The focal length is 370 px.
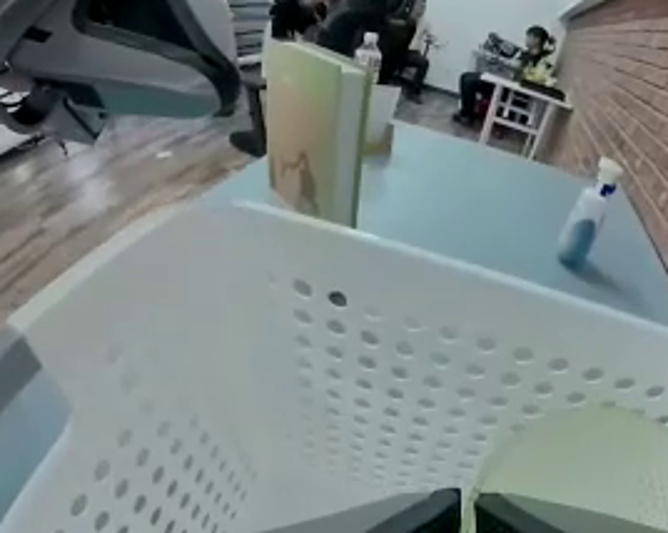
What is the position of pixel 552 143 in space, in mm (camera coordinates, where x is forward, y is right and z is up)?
(2085, 1316, 828)

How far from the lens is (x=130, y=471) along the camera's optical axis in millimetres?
145

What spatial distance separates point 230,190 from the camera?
2.022 feet

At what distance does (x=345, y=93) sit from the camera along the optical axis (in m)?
0.293

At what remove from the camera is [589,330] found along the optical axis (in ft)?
0.377

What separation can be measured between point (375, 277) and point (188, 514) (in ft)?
0.535

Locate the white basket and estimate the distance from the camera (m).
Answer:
(292,364), 0.188 m

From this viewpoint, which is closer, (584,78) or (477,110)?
(584,78)

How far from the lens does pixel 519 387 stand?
140 millimetres

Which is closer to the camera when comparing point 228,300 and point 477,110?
point 228,300

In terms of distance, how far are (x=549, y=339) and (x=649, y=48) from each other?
1.373m

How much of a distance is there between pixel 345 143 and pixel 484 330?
23.0 centimetres

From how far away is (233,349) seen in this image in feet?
0.623

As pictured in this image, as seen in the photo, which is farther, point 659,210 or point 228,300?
point 659,210

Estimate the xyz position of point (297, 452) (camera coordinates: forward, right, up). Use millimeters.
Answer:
(238, -29, -119)

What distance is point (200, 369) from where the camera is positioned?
0.178 m

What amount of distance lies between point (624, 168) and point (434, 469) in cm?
108.1

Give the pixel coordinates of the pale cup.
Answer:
[596,471]

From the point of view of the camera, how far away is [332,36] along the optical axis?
1.110 metres
